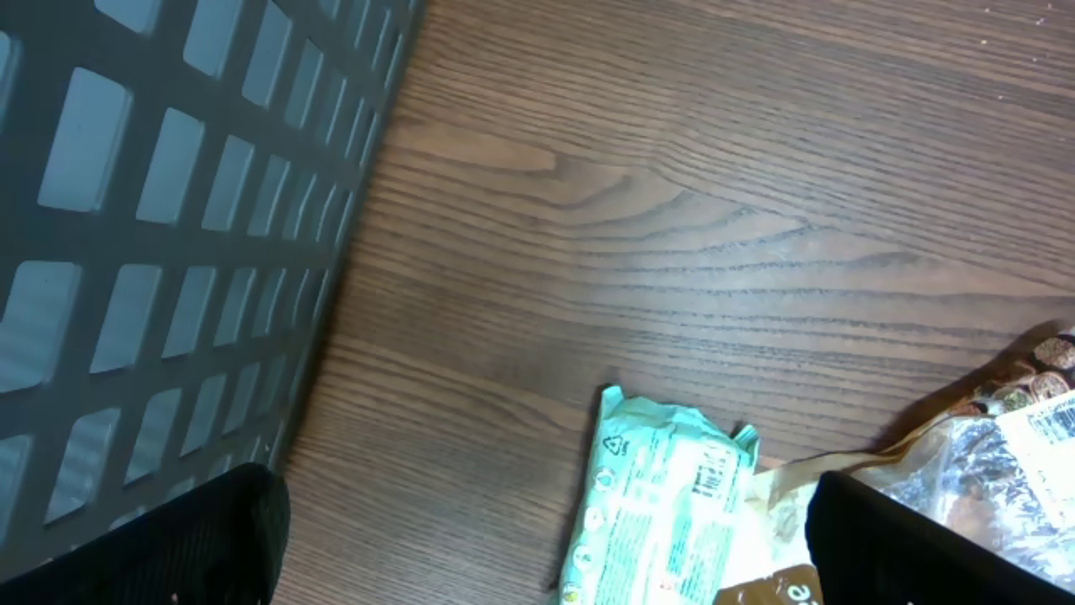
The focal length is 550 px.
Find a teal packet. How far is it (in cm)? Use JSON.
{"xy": [669, 471], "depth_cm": 25.7}
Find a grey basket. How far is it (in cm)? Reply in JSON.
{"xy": [195, 110], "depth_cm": 13.0}
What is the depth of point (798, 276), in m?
0.27
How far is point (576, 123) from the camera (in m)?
0.28
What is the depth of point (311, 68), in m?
0.18
